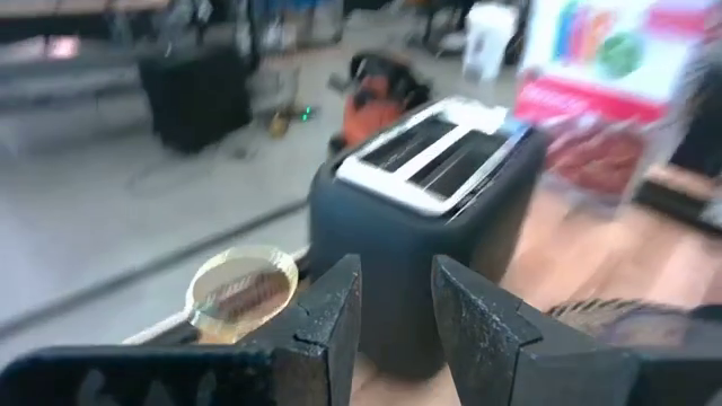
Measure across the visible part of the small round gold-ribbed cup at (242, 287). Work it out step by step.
Real span ≈ 8.8 cm
Endpoints: (189, 322), (291, 256)
Apparent span = sqrt((291 - 189)^2 + (322 - 256)^2) = 121 px
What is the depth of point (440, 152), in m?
0.302
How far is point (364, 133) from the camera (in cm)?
218.4
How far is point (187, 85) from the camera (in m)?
2.082
